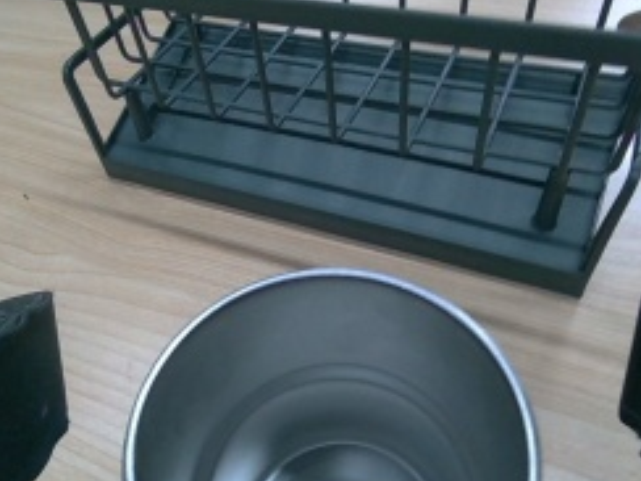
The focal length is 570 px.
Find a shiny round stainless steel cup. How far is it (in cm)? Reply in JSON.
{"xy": [329, 445], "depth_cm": 17.1}
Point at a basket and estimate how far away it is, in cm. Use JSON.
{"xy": [426, 130], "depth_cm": 25.0}
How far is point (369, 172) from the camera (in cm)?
24.7
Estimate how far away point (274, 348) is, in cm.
14.4
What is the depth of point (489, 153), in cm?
23.3
